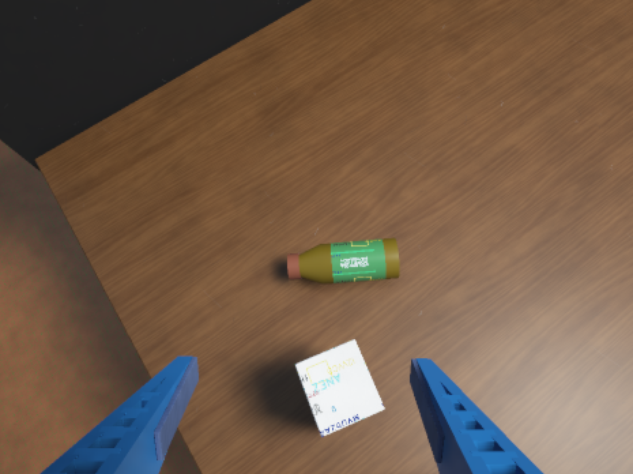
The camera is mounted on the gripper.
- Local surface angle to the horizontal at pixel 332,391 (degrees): 0°
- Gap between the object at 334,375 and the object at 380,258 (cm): 8.1 centimeters
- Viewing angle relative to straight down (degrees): 23°
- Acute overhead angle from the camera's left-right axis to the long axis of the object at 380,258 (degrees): 3°
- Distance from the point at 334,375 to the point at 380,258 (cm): 16.0 centimeters
